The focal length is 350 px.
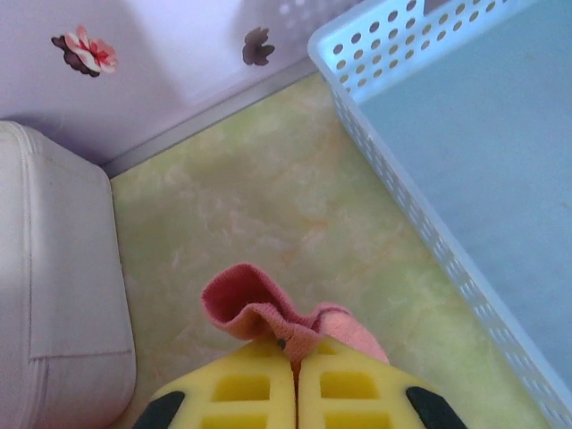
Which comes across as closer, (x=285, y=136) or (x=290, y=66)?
(x=285, y=136)

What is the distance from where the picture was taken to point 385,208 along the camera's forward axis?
0.895 ft

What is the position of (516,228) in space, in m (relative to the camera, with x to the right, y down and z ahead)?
(0.160, 0.009, 0.242)

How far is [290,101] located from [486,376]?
0.267 metres

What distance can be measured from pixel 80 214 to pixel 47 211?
3.2 centimetres

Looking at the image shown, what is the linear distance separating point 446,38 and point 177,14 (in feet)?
0.726

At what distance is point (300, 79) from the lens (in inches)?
13.24

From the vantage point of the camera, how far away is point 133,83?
31.2cm

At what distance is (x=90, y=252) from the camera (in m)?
0.282

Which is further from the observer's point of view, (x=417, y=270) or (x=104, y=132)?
(x=104, y=132)

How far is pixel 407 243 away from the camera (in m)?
0.260

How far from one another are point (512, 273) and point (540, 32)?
0.201 meters

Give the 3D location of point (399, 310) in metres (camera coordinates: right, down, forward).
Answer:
(0.079, 0.068, 0.247)

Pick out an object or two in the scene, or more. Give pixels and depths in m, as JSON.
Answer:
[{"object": "pink shirt", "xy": [255, 308], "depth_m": 0.073}, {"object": "basket", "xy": [465, 134], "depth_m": 0.271}, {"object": "white box", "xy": [58, 269], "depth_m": 0.245}]

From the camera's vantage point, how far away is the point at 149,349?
285 millimetres

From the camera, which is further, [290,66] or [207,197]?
[290,66]

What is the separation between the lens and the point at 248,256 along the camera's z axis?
28.9 cm

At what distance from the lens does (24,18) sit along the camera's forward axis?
241 millimetres
